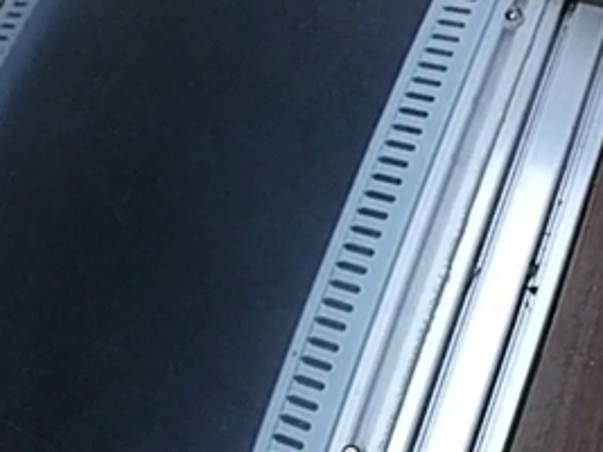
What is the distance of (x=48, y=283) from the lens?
1.602 ft

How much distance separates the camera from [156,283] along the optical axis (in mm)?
459

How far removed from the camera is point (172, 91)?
0.509 metres

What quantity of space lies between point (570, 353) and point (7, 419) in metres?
0.347

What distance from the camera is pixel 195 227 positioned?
0.464m

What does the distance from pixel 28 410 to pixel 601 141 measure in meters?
0.381

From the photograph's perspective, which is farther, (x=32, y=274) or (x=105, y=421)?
(x=32, y=274)

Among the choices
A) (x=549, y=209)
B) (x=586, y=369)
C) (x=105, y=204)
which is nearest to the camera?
(x=586, y=369)

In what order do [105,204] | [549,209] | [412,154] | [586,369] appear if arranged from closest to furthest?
[586,369]
[549,209]
[412,154]
[105,204]

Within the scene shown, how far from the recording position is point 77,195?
0.505 m

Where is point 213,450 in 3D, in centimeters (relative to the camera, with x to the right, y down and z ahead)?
(-5.1, 12.1, 41.0)

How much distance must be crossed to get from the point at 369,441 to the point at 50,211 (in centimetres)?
27.1

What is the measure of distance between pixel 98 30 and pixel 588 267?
39.1 cm

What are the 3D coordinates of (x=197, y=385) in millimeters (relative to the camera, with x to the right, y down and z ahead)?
(-60, 88, 427)

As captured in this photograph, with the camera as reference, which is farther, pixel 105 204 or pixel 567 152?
pixel 105 204

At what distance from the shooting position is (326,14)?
492 millimetres

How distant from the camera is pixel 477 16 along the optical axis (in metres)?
0.455

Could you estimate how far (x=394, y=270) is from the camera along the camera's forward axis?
41.1 cm

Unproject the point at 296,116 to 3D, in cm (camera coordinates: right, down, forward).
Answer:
(-0.4, -6.7, 46.9)

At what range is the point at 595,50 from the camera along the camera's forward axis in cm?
42.1

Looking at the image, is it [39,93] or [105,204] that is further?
[39,93]

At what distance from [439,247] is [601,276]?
88mm

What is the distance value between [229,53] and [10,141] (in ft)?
0.592
